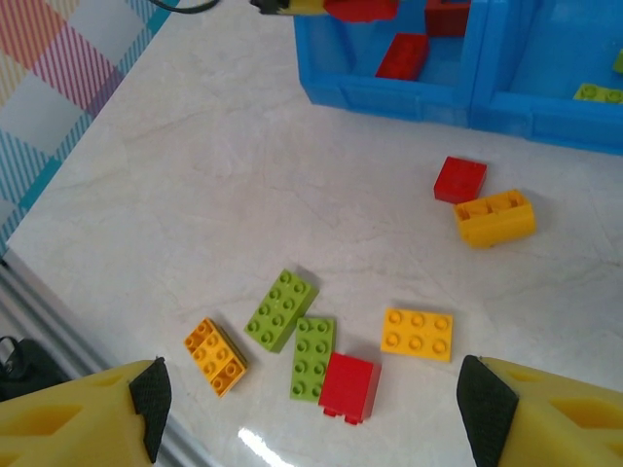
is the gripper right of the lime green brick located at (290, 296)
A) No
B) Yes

B

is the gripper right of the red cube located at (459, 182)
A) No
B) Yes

A

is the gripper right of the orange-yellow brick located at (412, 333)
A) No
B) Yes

A

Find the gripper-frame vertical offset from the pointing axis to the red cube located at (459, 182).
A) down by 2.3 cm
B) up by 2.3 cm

A

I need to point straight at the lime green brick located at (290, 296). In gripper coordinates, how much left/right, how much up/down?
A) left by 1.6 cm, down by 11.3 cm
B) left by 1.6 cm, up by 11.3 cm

A

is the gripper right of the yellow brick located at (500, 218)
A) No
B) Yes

A

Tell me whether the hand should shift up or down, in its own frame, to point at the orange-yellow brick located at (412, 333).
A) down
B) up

A

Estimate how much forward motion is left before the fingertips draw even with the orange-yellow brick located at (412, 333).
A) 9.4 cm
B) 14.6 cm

B

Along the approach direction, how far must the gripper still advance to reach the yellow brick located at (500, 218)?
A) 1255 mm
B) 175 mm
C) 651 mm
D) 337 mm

B

